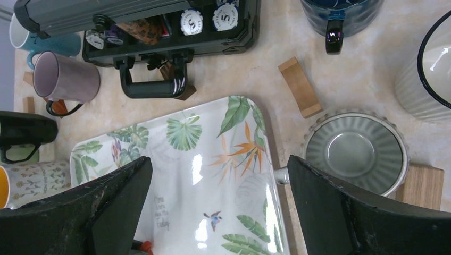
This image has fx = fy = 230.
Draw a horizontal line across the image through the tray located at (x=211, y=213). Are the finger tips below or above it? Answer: Above.
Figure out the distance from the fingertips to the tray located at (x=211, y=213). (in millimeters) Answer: 233 millimeters.
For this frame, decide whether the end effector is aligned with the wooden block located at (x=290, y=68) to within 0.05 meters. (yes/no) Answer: No.
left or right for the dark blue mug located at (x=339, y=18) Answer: Right.
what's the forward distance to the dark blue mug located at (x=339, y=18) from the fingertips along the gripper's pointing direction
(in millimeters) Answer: 142 millimeters.
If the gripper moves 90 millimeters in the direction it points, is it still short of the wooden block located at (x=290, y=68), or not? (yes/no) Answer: Yes.
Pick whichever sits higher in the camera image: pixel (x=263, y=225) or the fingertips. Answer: The fingertips.
